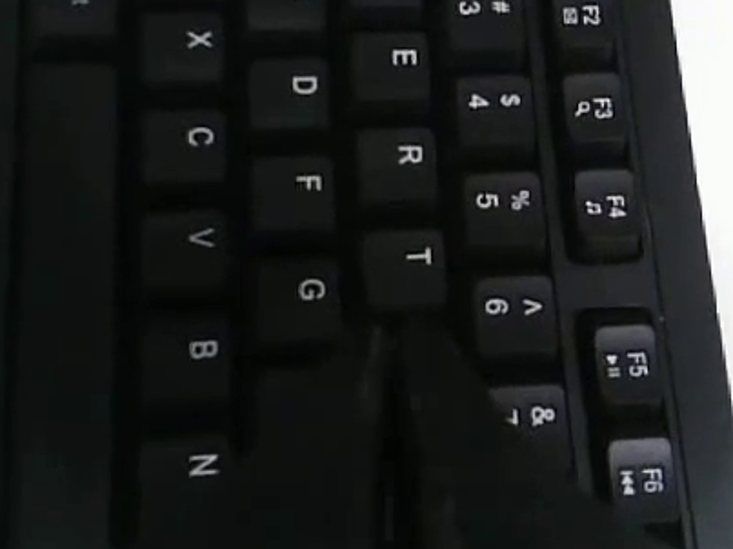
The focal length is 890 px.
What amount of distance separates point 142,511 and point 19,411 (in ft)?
0.09

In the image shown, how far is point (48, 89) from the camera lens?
160 mm

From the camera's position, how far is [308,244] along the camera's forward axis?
159mm

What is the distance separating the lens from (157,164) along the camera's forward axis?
0.16 meters

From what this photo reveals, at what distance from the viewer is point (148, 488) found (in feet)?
0.49

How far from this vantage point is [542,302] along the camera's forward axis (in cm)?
15.9

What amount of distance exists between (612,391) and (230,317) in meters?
0.07

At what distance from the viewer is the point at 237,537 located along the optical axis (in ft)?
0.23

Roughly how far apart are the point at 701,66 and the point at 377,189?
84mm

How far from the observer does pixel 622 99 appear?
166 millimetres

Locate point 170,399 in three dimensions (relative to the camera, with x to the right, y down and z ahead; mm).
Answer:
(-33, 20, 153)

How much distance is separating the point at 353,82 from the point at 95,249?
0.05 m

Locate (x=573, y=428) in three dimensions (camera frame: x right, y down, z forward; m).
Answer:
(0.036, 0.026, 0.158)

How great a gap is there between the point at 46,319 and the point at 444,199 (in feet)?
0.24

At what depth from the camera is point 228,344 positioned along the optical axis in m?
0.15

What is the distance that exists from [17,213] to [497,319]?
86 millimetres

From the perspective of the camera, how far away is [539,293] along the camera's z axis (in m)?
0.16

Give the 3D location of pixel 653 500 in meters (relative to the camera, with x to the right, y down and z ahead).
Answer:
(0.048, 0.038, 0.155)
